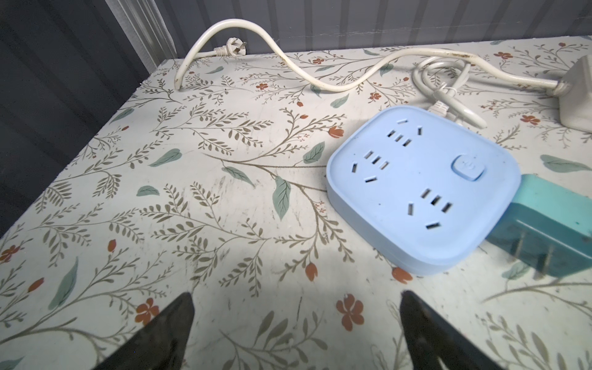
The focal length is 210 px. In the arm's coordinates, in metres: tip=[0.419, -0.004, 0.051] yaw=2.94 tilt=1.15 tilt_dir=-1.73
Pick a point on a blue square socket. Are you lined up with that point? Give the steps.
Blue square socket: at (422, 189)
Going straight down, the gripper lands at: (301, 319)
Error right in the picture: about 0.080 m
Error up in the picture: about 0.058 m
Picture right, in the arm's axes = (cos(yaw), sin(yaw)) = (cos(2.94), sin(2.94)) = (-0.980, 0.200)
Picture up, in the arm's axes = (-sin(yaw), cos(yaw)) = (-0.200, -0.980)
Move = error right * picture right + error up * picture up = 0.080 * (-0.980, 0.200) + 0.058 * (-0.200, -0.980) = (-0.090, -0.041) m
Target = tip + move = (0.419, -0.004) + (-0.090, -0.041) = (0.329, -0.045) m
Distance to move = sqrt((-0.090)^2 + (-0.041)^2) = 0.099 m
Lined up (within 0.02 m)? 0.099 >= 0.02, so no
